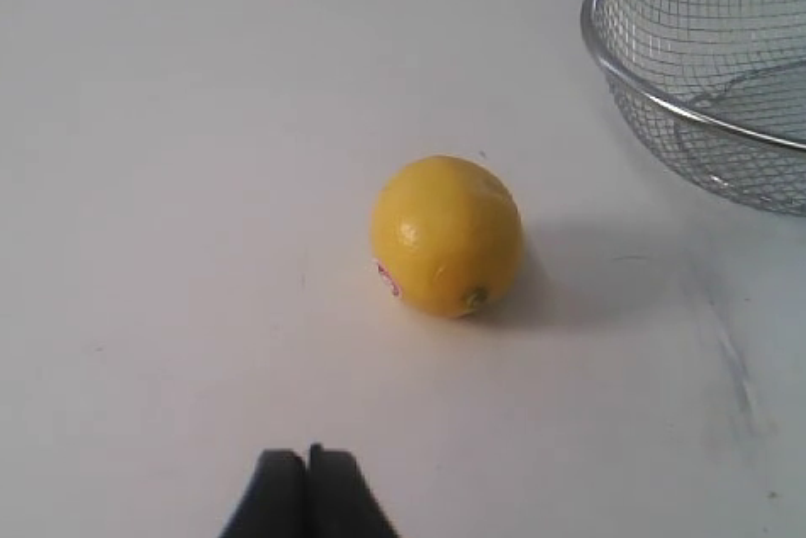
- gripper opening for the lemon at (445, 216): 2 in.
